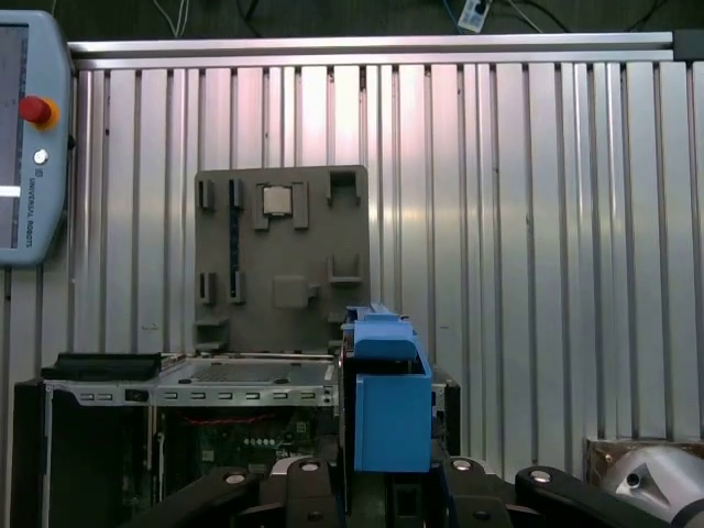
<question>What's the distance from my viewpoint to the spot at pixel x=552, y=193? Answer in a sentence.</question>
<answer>It's 526 millimetres away.</answer>
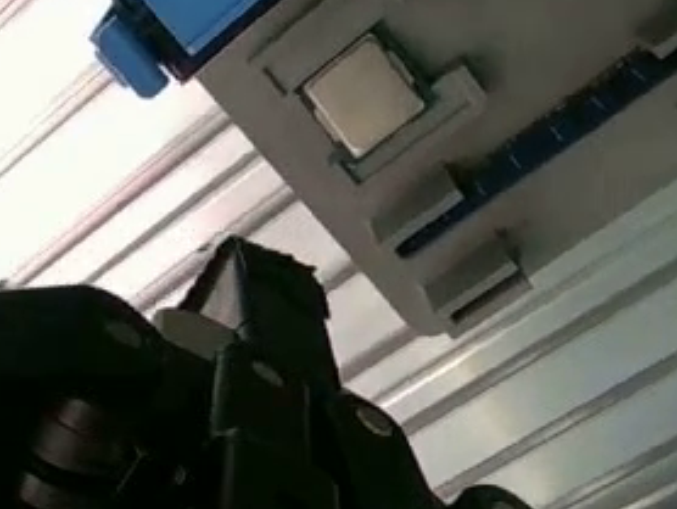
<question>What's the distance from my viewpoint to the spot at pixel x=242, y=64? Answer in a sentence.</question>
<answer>It's 348 millimetres away.</answer>
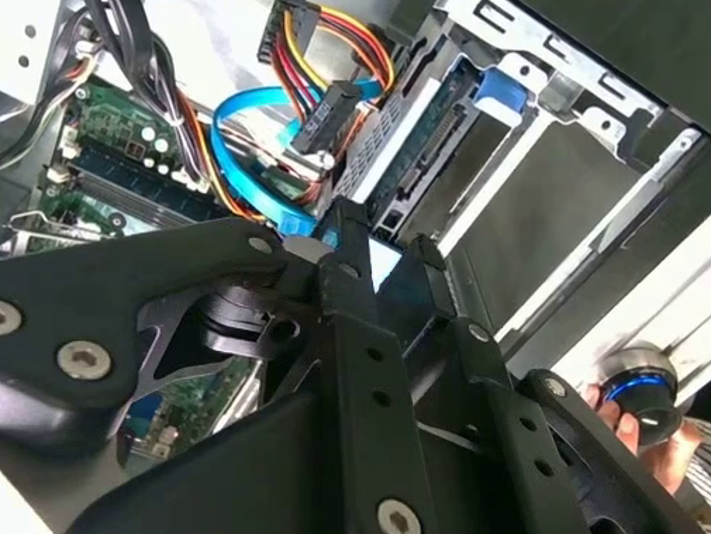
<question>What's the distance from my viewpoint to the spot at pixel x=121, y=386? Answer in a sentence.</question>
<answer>It's 67 millimetres away.</answer>
